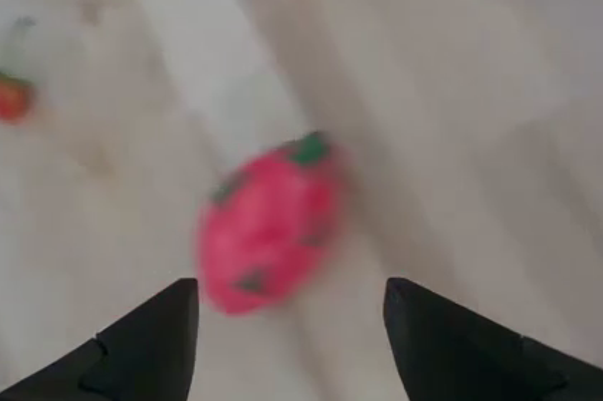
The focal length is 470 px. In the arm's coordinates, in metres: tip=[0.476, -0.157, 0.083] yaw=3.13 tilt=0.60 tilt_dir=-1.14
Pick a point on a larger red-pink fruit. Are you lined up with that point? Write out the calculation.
Larger red-pink fruit: at (267, 239)
Going straight down, the gripper lands at: (336, 305)
Gap right in the picture ≈ -0.017 m
Gap up in the picture ≈ 0.022 m
Picture right, in the arm's axes = (cos(yaw), sin(yaw)) = (cos(3.13), sin(3.13)) = (-1.000, 0.012)
Picture up, in the arm's axes = (-sin(yaw), cos(yaw)) = (-0.012, -1.000)
Move = gap right × picture right + gap up × picture up = -0.017 × (-1.000, 0.012) + 0.022 × (-0.012, -1.000) = (0.017, -0.022) m
Target = tip + move = (0.476, -0.157) + (0.017, -0.022) = (0.493, -0.179) m
Distance to move = √(0.017² + (-0.022)²) = 0.028 m
Lined up (within 0.02 m)? 0.028 ≥ 0.02, so no
